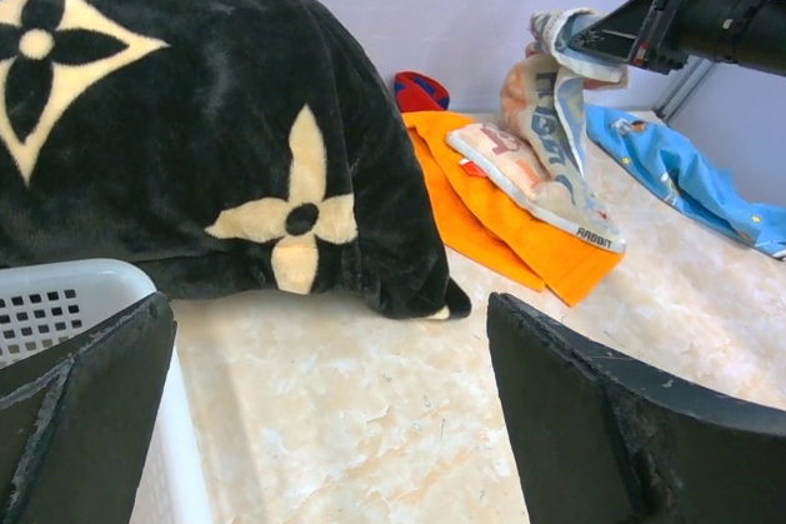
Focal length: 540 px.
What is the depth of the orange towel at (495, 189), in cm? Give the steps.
Physical span ≈ 28.8 cm
Edges: (409, 112), (597, 282)
Span in the image = √((597 - 409)² + (282 - 112)²) = 253 px
Depth = focal length · physical span / span in the image = 540 · 28.8 / 253 = 61.5 cm
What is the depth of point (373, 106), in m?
0.434
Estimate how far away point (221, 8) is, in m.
0.402
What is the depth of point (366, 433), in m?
0.427
